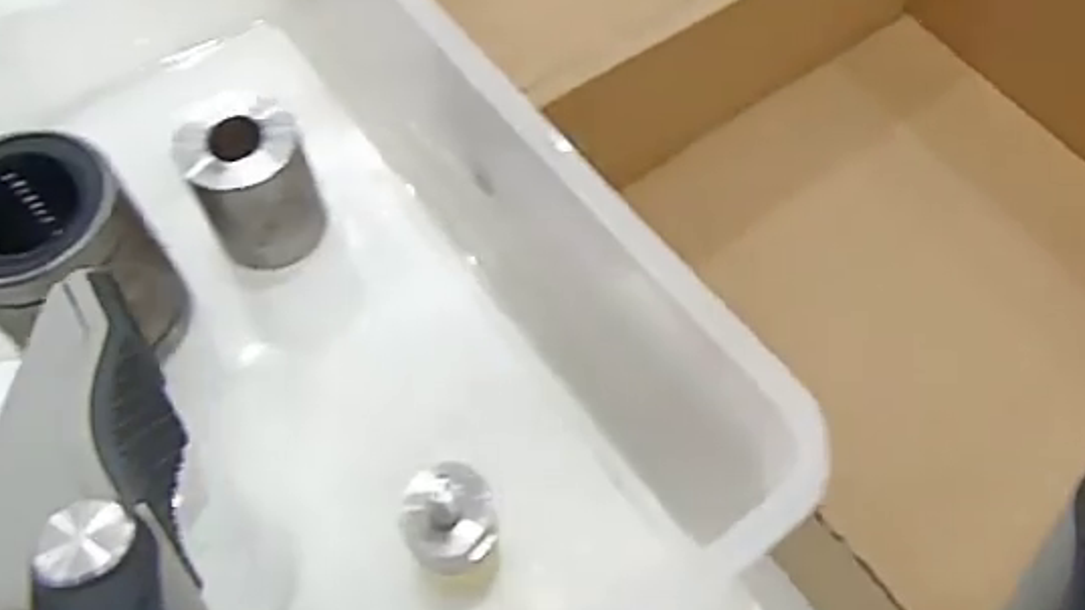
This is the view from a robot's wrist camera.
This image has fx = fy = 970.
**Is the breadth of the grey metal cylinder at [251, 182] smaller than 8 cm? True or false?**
true

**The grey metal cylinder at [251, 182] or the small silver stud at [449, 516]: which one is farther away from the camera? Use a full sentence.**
Comparing the grey metal cylinder at [251, 182] with the small silver stud at [449, 516], the object at greater depth is the grey metal cylinder.

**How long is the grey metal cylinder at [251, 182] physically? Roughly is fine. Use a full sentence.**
The span of the grey metal cylinder at [251, 182] along its longest direction is 6 cm.

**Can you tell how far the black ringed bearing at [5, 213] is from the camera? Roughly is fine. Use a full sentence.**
The black ringed bearing at [5, 213] sits 28 cm from the camera.

